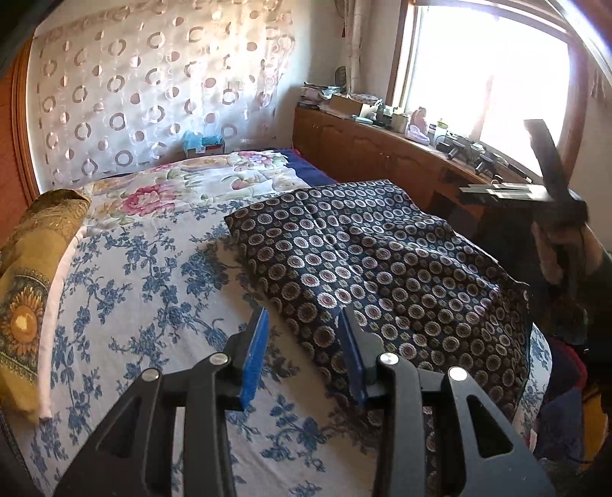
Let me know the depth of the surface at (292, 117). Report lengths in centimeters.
191
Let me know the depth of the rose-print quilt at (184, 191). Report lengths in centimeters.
87
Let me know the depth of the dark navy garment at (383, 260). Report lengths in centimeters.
23
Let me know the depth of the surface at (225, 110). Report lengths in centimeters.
155
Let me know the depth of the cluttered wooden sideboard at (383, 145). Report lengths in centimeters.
128
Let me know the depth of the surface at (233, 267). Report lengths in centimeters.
23
